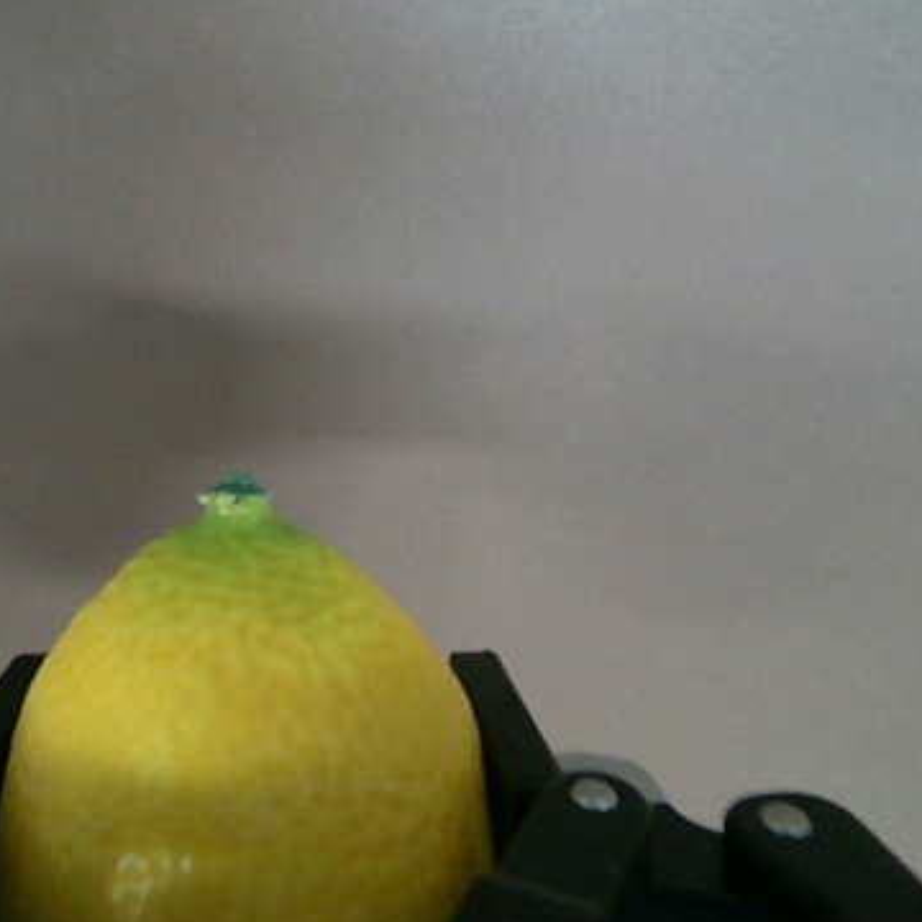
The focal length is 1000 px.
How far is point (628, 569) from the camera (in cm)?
26.9
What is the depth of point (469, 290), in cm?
24.0
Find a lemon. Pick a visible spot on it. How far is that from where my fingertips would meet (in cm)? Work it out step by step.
Where the fingertips would meet: pixel (258, 685), depth: about 16.4 cm
Lemon: pixel (247, 754), depth: about 9.9 cm
Ahead = object depth - fingertip depth = 9.9 - 16.4 = -6.5 cm
Right of the fingertips: about 0.3 cm
Down from the fingertips: about -1.7 cm
Straight-line distance = sqrt(ahead^2 + right^2 + down^2) = sqrt((-6.5)^2 + 0.3^2 + (-1.7)^2) = 6.7 cm
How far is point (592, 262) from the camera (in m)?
0.237
